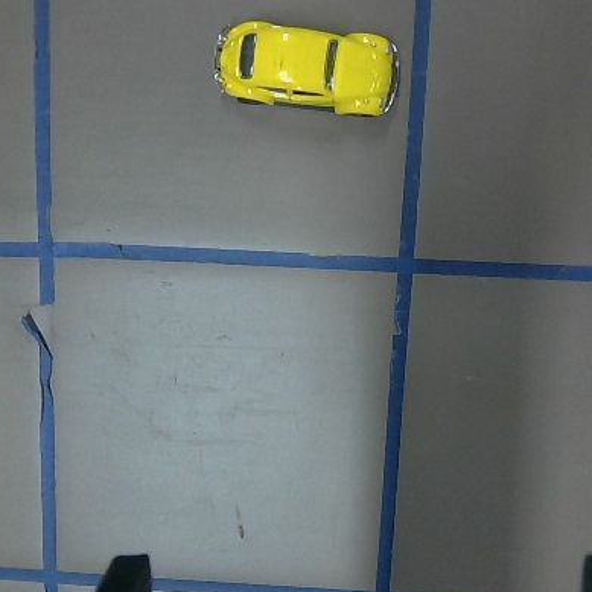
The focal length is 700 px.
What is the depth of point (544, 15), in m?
0.433
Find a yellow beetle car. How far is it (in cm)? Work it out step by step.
Location: (270, 64)
Edge pixels: (214, 57), (397, 78)
Apparent size = sqrt((397 - 214)^2 + (78 - 57)^2) = 184 px
True size: about 11.3 cm
Depth = focal length * true size / apparent size = 700 * 11.3 / 184 = 43.0 cm
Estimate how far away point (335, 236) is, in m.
0.461
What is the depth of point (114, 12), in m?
0.443
